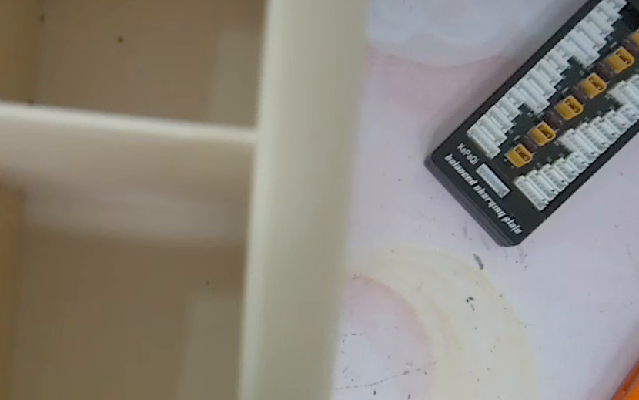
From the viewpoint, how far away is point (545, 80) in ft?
1.086

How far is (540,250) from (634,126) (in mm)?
76

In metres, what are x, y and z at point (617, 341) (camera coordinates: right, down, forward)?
(0.166, 0.078, 0.331)

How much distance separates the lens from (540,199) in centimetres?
32.2

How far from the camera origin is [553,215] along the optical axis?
339mm

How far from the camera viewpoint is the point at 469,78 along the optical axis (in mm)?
347

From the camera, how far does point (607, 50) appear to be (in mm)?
336

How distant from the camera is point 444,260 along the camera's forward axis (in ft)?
1.092

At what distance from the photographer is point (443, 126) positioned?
0.343 meters

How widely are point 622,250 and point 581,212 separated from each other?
0.030 meters

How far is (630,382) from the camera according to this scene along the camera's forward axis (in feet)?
1.050

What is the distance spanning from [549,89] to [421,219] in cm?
9.3

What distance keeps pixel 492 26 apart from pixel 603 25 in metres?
0.055

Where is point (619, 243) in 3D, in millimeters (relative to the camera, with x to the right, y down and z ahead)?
(167, 26, 338)

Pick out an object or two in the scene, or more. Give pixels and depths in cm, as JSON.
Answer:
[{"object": "black charging board", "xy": [572, 102], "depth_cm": 32.7}]
